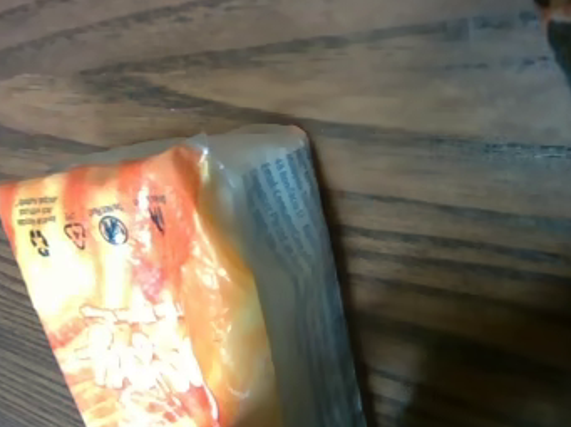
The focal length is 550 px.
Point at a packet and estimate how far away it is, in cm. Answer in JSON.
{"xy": [169, 235], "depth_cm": 7.3}
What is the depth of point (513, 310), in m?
0.08
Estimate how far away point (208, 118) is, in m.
0.09
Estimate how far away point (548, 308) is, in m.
0.07
